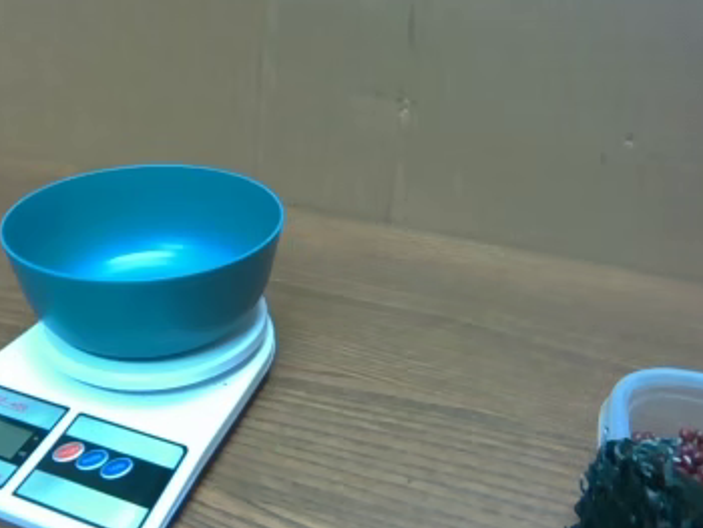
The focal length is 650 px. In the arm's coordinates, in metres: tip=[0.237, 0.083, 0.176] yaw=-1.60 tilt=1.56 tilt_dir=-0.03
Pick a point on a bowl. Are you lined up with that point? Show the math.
Bowl: at (139, 243)
Going straight down, the gripper lands: below the picture
Error right in the picture ≈ -0.095 m
Error up in the picture ≈ 0.354 m
Picture right, in the arm's axes = (cos(yaw), sin(yaw)) = (cos(-1.60), sin(-1.60)) = (-0.029, -1.000)
Picture up, in the arm's axes = (-sin(yaw), cos(yaw)) = (1.000, -0.029)
Move = error right * picture right + error up * picture up = -0.095 * (-0.029, -1.000) + 0.354 * (1.000, -0.029) = (0.357, 0.085) m
Goal = tip + move = (0.237, 0.083) + (0.357, 0.085) = (0.594, 0.168) m
Length of the move = sqrt(0.357^2 + 0.085^2) = 0.367 m
Lined up (within 0.02 m)? 0.367 >= 0.02, so no
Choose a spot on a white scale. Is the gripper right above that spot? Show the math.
White scale: at (85, 434)
Going straight down, the gripper lands: below the picture
Error right in the picture ≈ -0.095 m
Error up in the picture ≈ 0.192 m
Picture right, in the arm's axes = (cos(yaw), sin(yaw)) = (cos(-1.60), sin(-1.60)) = (-0.029, -1.000)
Picture up, in the arm's axes = (-sin(yaw), cos(yaw)) = (1.000, -0.029)
Move = error right * picture right + error up * picture up = -0.095 * (-0.029, -1.000) + 0.192 * (1.000, -0.029) = (0.195, 0.089) m
Goal = tip + move = (0.237, 0.083) + (0.195, 0.089) = (0.432, 0.172) m
Length of the move = sqrt(0.195^2 + 0.089^2) = 0.214 m
Lined up (within 0.02 m)? 0.214 >= 0.02, so no
